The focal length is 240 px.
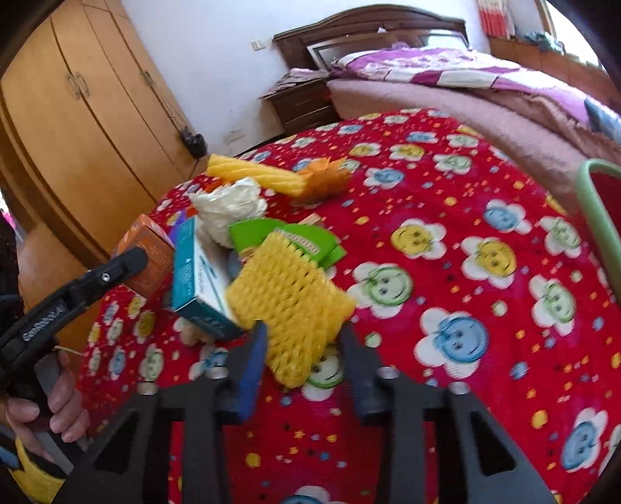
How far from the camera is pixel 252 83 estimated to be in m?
1.464

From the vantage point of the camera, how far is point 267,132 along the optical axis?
1.787 meters

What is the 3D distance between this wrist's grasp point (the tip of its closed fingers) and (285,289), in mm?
26

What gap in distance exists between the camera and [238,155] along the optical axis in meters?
1.870

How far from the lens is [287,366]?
11.1cm

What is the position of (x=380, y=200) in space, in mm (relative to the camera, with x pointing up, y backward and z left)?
(53, -185, -61)

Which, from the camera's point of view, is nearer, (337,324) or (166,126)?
(337,324)

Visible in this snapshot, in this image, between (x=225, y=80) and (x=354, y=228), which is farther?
(x=225, y=80)

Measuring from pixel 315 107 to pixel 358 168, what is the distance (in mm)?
1577

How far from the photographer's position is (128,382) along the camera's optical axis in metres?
0.156

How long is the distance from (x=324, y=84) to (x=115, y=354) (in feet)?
5.933

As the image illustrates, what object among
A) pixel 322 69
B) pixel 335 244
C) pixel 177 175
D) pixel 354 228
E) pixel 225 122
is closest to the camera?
pixel 335 244

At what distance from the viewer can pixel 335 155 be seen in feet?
0.868

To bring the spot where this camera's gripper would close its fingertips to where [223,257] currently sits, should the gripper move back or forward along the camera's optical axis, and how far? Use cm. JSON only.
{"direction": "forward", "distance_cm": 5.2}

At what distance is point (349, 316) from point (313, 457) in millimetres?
75

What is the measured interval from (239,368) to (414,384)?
2.49 inches

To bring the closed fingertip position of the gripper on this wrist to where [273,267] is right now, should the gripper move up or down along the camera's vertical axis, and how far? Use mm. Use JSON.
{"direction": "up", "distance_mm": 35}

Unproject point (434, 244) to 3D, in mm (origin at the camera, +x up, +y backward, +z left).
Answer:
(13, -138, -82)

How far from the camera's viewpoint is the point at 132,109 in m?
0.745

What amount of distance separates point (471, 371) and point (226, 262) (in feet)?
0.582

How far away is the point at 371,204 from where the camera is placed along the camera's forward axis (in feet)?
0.605

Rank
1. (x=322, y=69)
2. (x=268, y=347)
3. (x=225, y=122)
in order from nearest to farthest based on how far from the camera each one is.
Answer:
(x=268, y=347)
(x=322, y=69)
(x=225, y=122)

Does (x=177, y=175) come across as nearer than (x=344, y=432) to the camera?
No

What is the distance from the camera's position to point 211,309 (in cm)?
12.6

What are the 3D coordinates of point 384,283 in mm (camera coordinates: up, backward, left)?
(-11, -135, -46)

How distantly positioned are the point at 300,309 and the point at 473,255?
10.8cm

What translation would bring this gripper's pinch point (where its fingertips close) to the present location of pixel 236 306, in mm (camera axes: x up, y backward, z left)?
(12, -8, 42)
